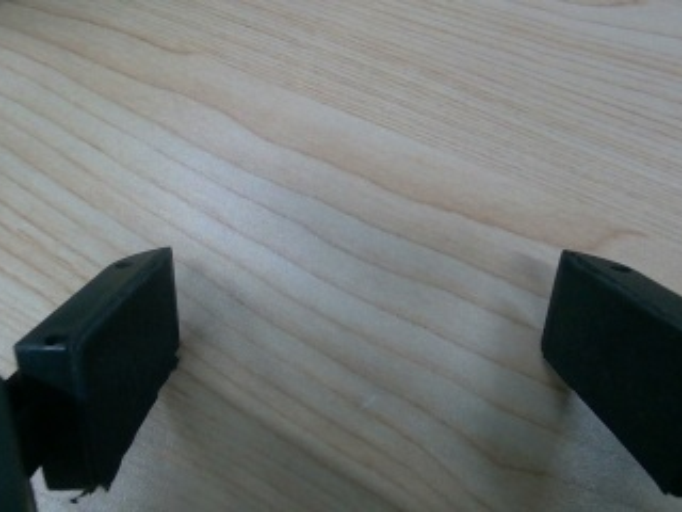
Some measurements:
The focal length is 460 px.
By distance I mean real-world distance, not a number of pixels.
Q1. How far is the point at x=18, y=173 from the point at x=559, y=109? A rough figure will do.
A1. 0.15 m

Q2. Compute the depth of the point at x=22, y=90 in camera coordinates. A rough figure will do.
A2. 0.13 m

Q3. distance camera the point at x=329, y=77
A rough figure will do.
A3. 0.14 m

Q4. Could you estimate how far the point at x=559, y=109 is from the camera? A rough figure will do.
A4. 0.14 m

